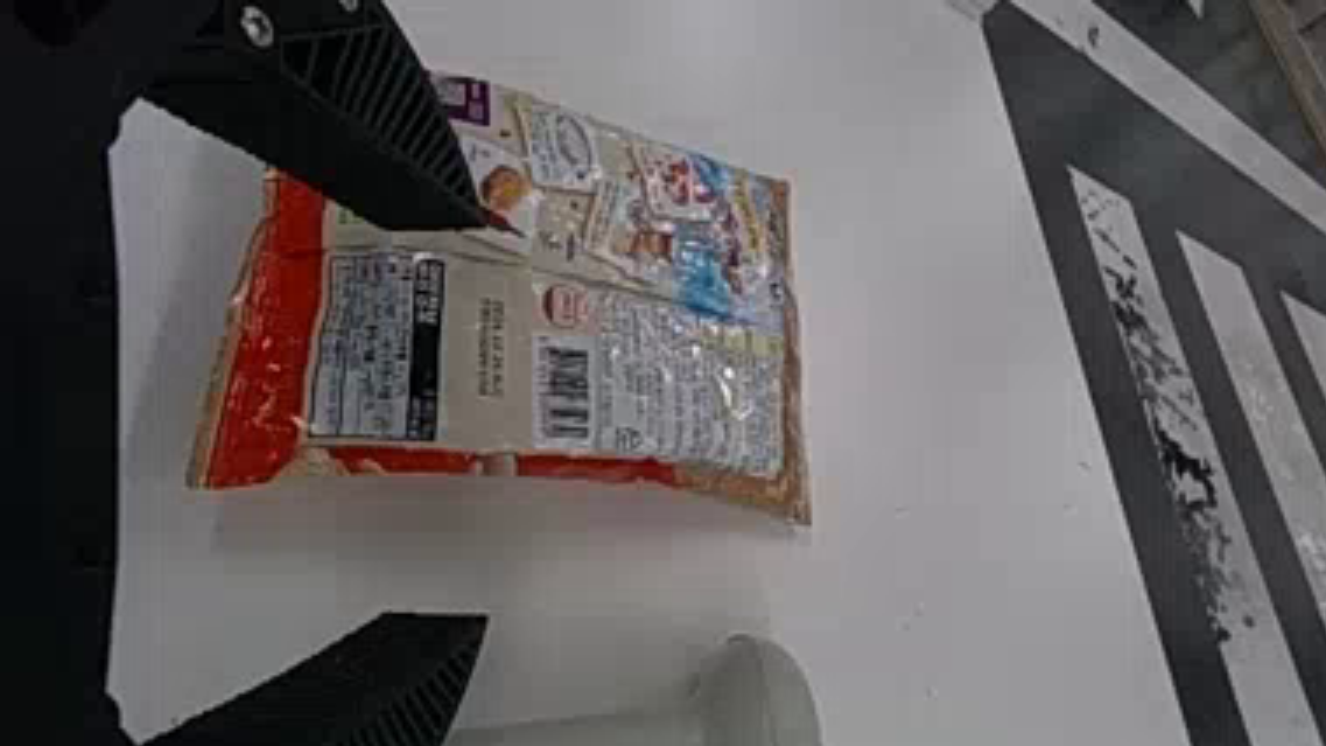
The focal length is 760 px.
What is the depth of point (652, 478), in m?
0.283
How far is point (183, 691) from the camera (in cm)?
20.1
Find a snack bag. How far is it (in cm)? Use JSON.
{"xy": [565, 341], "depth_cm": 26.1}
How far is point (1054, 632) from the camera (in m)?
0.420
